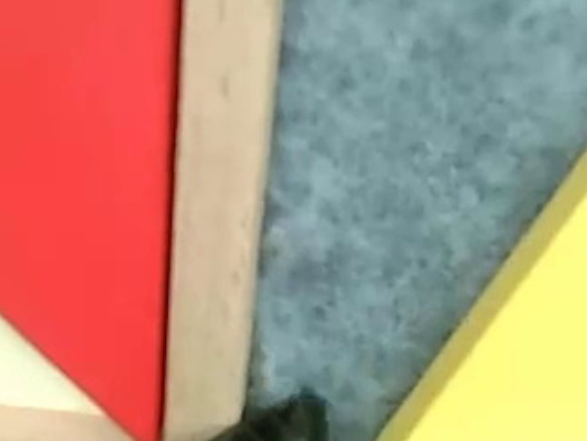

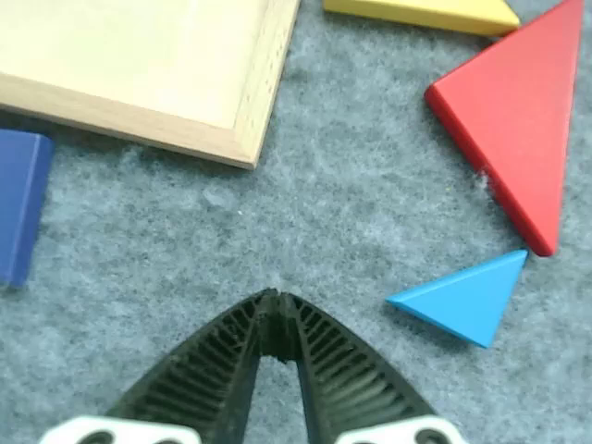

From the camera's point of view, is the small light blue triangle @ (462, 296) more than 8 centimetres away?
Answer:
Yes.
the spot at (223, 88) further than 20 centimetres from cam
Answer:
No.
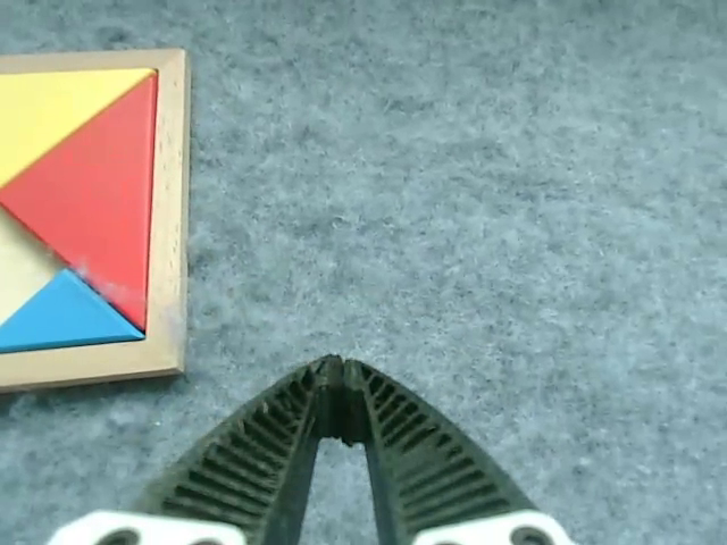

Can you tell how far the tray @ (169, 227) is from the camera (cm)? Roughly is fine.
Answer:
16
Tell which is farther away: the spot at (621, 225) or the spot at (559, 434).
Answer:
spot at (621, 225)
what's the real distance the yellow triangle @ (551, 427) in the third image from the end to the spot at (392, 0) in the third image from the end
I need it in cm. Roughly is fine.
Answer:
6
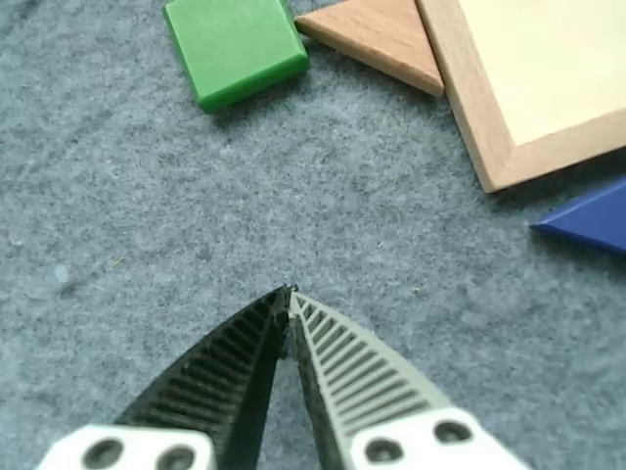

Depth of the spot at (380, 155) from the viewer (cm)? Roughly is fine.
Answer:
13
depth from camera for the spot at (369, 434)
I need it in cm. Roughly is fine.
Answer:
7
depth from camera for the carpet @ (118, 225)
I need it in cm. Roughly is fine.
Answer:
14
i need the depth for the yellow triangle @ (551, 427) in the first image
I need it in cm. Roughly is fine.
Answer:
10
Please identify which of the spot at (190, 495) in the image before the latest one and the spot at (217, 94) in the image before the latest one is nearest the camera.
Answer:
spot at (190, 495) in the image before the latest one
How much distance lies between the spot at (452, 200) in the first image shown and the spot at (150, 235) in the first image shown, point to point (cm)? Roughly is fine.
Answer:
4
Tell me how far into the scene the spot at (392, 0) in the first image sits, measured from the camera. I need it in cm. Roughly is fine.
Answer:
9
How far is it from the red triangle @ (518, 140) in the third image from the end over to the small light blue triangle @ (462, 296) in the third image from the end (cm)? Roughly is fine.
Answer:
6
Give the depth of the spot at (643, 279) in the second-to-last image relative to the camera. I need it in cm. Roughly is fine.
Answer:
18
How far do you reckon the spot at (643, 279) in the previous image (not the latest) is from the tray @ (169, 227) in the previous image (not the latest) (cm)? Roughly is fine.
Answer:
16
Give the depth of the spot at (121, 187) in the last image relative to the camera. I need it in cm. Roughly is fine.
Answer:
14
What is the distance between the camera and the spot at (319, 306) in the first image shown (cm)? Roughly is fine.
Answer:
11
